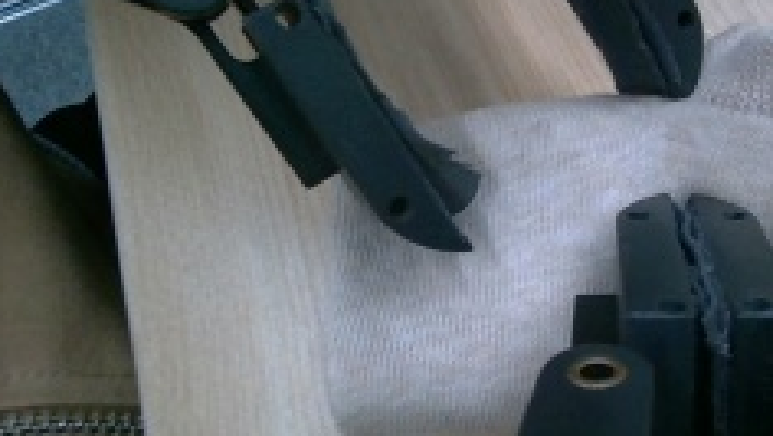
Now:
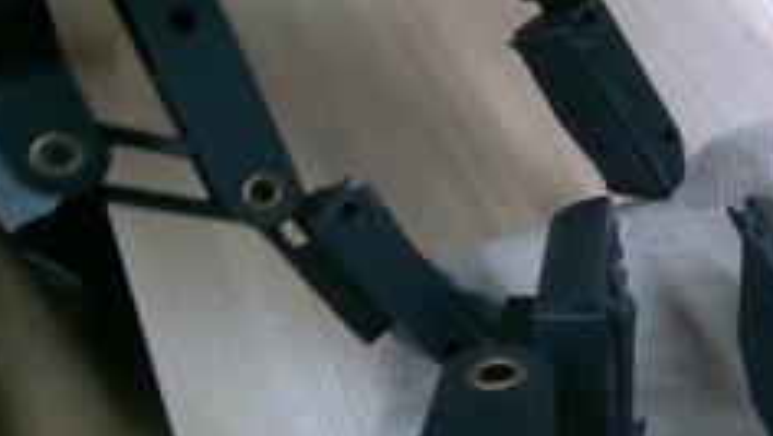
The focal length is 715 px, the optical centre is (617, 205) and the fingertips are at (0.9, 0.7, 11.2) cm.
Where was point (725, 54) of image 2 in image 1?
out of view
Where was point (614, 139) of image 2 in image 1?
[619, 15]
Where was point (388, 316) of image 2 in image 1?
[331, 156]
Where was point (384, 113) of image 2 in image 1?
out of view
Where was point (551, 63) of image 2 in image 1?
out of view
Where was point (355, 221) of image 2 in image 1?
[297, 27]
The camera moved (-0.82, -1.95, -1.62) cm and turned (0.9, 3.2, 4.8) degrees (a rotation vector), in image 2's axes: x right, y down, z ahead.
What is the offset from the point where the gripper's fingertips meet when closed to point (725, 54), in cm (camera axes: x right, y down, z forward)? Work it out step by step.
In image 1: out of view, so can't triangulate
Estimated depth ≈ 18.3 cm
Right of the camera = (x - centre x) × depth / focal length = (725 - 617) × 18.3 / 715 = 2.8 cm
Down from the camera = (y - centre y) × depth / focal length = (54 - 205) × 18.3 / 715 = -3.9 cm
Offset = (right, down, depth) - fingertips = (2.8, -3.9, 18.3) - (0.9, 0.7, 11.2) = (1.9, -4.6, 7.1) cm
Between the fingers? no
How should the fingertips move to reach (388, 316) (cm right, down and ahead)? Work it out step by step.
In image 1: (331, 156)
Lens distortion: small
Without the rotation = (331, 156) rotated by (-0.9, -3.2, -4.8) degrees = (281, 193)
Shift in y = 193 - 316 = -123 px
Pixels from centre = 193 - 205 = -12 px
Depth = (focal length × move down - pixels from centre × move ahead) / shift = (715 × (-1.95) - (-12) × (-1.62)) / (-123) = (-1394.25 - 19.44) / (-123) = -1413.69 / (-123) = 11.5 cm
Right of the camera = (x - centre x) × depth / focal length = (388 - 617) × 11.5 / 715 = -3.7 cm
Down from the camera = (y - centre y) × depth / focal length = (316 - 205) × 11.5 / 715 = 1.8 cm
Offset = (right, down, depth) - fingertips = (-3.7, 1.8, 11.5) - (0.9, 0.7, 11.2) = (-4.6, 1.1, 0.3) cm
Between the fingers? maybe
